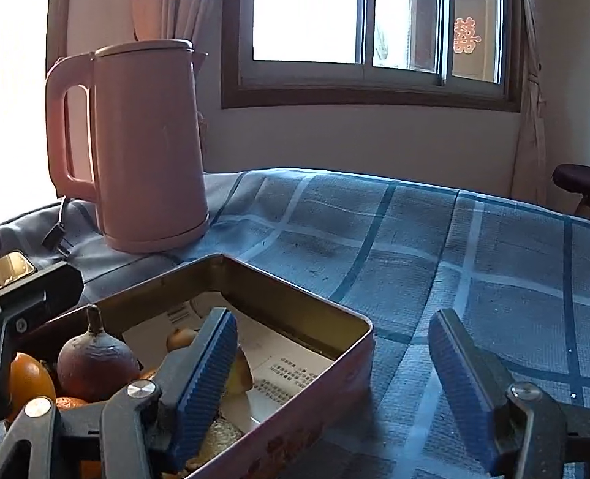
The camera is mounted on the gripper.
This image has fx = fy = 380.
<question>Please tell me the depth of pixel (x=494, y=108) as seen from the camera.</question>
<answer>70.3 inches</answer>
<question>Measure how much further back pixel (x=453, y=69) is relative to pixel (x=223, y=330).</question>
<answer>62.6 inches</answer>
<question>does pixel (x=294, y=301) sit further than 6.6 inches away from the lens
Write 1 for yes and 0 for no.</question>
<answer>1</answer>
